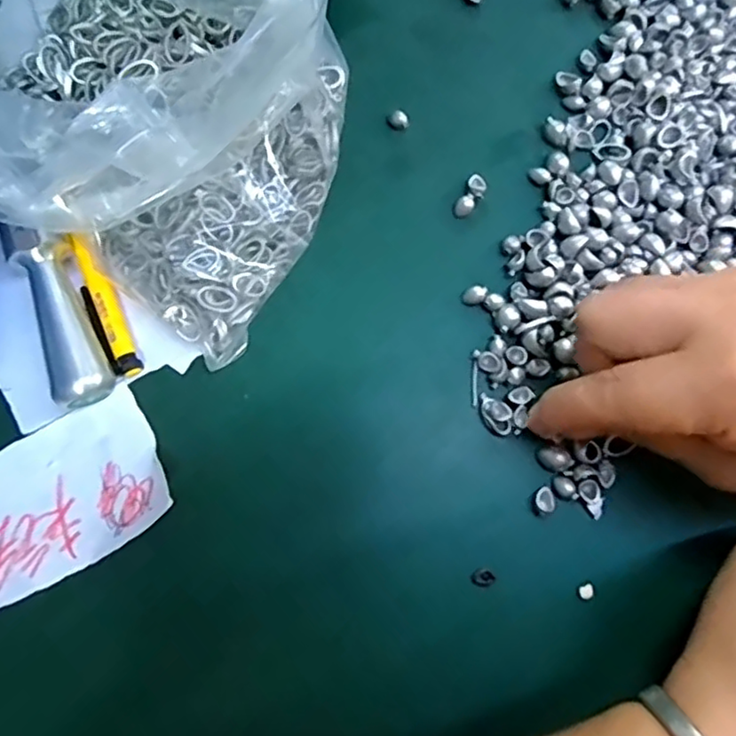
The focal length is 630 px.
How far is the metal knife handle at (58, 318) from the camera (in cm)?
24.2
